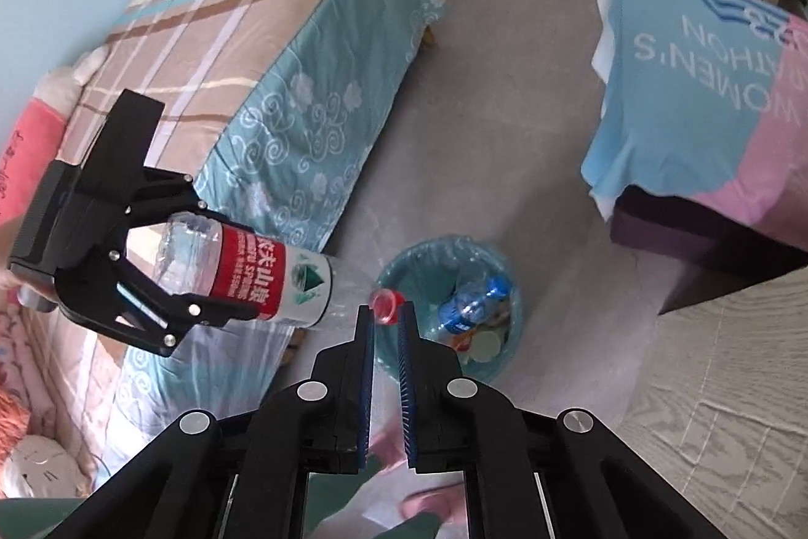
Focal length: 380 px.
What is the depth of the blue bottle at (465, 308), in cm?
58.2
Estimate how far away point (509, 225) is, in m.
0.789
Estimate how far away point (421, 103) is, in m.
0.968
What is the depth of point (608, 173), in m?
0.389
